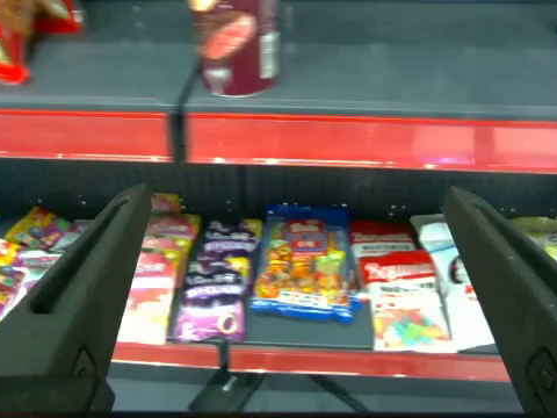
[request] Pixel 71,186 is less than 100 cm from camera, true? Answer in JSON.
[reply] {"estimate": true}
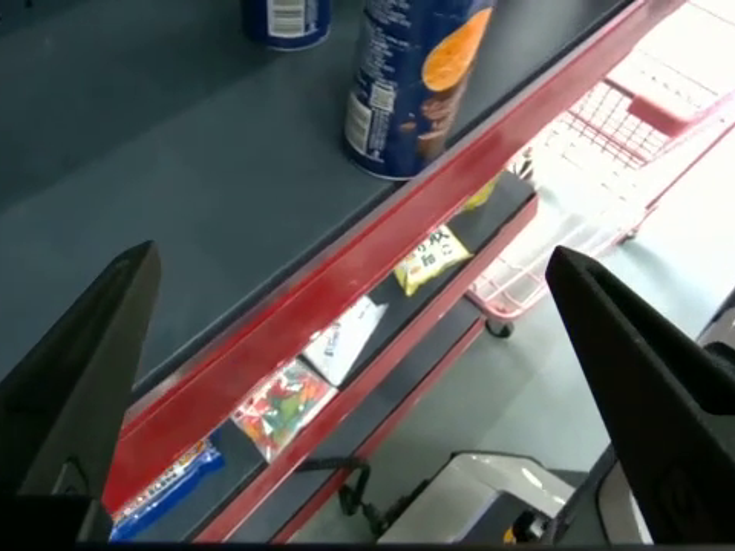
[request] Pixel 123,238 is less than 40 cm from camera, true? Answer in JSON.
[reply] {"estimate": true}
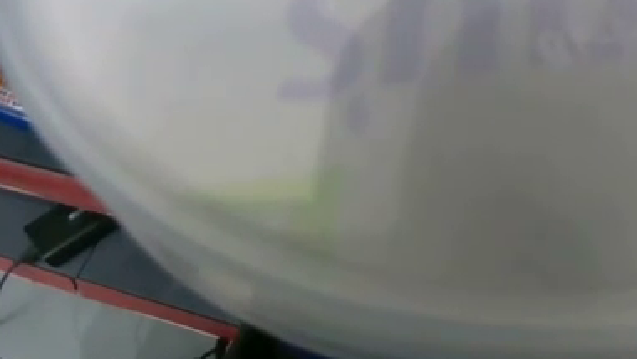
[request] Pixel 42,302 is less than 290 cm from camera, true? Answer in JSON.
[reply] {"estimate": true}
